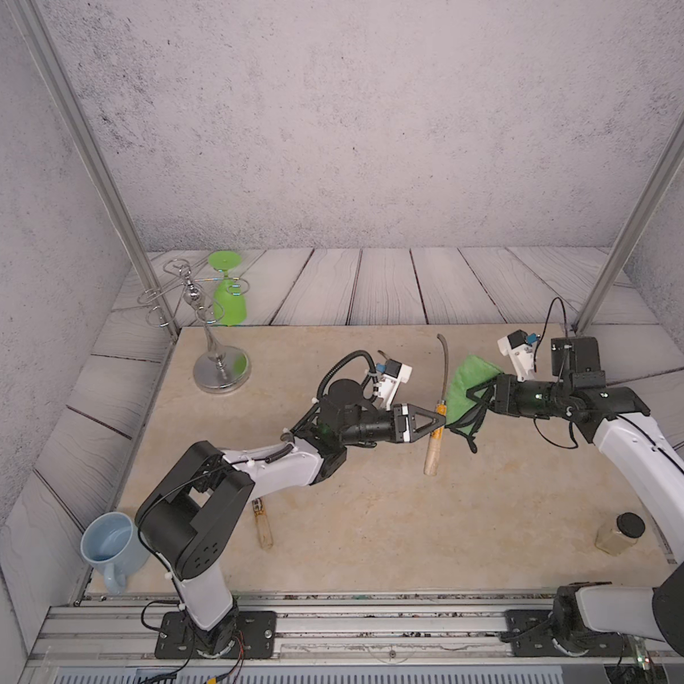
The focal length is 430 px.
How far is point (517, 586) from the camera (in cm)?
80.3
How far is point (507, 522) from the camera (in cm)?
87.8
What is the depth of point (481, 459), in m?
0.968
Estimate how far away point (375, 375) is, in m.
0.763
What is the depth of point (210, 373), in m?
1.118
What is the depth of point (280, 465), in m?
0.576
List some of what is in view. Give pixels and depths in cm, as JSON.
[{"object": "chrome glass rack stand", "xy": [224, 370], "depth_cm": 113.5}, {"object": "aluminium base rail", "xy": [438, 628], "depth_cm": 75.9}]
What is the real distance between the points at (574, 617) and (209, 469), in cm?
58.9
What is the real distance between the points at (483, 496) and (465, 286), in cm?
55.6
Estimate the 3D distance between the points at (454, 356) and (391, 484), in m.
0.321
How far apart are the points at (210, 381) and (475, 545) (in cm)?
73.8
